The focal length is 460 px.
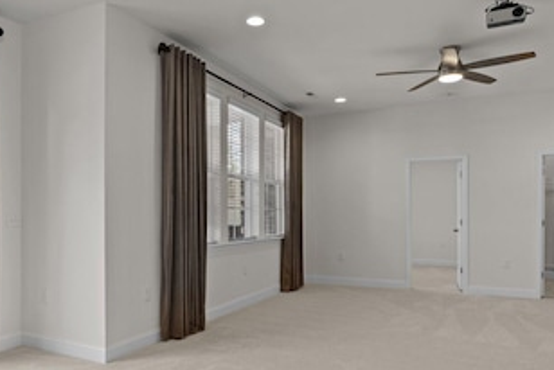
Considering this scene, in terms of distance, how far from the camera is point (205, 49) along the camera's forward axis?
477cm

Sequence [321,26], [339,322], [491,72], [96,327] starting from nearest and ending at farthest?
[96,327] < [321,26] < [339,322] < [491,72]

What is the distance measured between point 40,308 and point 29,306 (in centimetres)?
14

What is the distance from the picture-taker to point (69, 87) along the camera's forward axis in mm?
3772

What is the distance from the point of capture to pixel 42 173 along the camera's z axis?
385 centimetres

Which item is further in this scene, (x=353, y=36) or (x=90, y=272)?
(x=353, y=36)

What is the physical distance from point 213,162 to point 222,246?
975mm

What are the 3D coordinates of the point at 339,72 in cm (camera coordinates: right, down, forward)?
(71, -132, 564)

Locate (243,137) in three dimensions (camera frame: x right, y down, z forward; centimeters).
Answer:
(-46, -60, 600)

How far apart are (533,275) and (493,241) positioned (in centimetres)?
67

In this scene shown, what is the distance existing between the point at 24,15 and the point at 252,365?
11.3 feet

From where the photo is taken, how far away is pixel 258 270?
20.3 feet

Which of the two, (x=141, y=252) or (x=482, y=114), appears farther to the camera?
(x=482, y=114)

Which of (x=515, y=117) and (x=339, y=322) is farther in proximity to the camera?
(x=515, y=117)

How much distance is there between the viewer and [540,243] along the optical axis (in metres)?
6.61

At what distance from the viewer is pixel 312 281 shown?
7.93 metres

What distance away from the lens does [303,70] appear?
218 inches

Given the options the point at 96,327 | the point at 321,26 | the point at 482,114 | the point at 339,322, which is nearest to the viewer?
the point at 96,327

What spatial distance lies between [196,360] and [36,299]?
5.00ft

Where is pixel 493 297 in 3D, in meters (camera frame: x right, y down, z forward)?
(3.02, 1.61, 6.67)

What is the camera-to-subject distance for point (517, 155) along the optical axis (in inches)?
269

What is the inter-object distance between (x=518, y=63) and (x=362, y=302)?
337cm

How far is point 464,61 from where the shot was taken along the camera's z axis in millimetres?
5282
